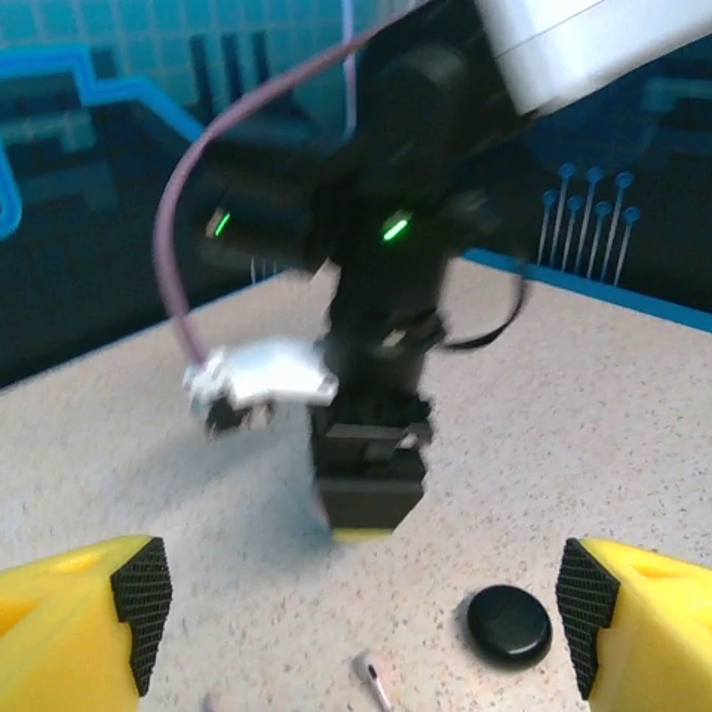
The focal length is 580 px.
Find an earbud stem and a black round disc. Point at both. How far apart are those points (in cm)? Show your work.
Earbud stem: pixel (380, 691), depth: about 30.8 cm
Black round disc: pixel (508, 623), depth: about 32.7 cm
Difference across the image: about 7.9 cm
Depth difference = 32.7 - 30.8 = 1.9 cm
Total distance = sqrt(difference across the image^2 + depth difference^2) = sqrt(7.9^2 + 1.9^2) = 8.1 cm
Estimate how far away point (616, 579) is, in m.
0.073
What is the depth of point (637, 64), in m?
0.212
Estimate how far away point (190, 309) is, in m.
0.745
